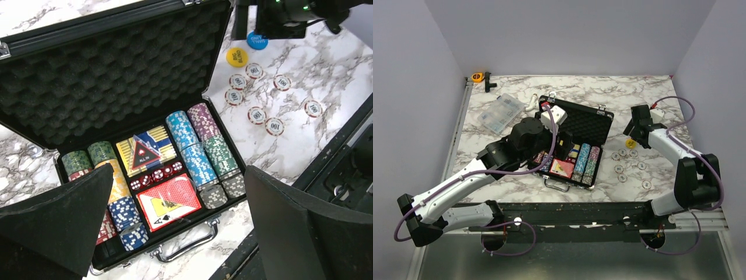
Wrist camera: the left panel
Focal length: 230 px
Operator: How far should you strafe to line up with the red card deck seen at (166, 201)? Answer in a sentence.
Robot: Relative to the jaws, the side-to-side position of the red card deck seen at (166, 201) is 1.2 in to the left.
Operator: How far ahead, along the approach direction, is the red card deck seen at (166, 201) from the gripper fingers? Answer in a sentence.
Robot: Moving straight along its axis, the tool tip reaches the level of the red card deck seen at (166, 201) after 3.5 in.
